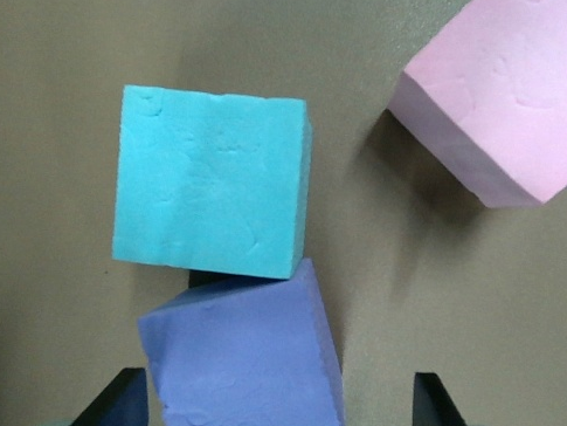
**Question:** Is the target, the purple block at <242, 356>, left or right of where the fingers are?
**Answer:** Left

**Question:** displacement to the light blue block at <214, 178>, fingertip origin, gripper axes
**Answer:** 2.1 centimeters to the left, 7.8 centimeters up and 0.8 centimeters back

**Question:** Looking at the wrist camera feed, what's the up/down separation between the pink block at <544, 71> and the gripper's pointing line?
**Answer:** 11.2 centimeters up

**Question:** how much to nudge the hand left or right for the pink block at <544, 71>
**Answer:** 8.4 centimeters to the right

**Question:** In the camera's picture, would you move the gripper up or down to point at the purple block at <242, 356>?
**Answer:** Up

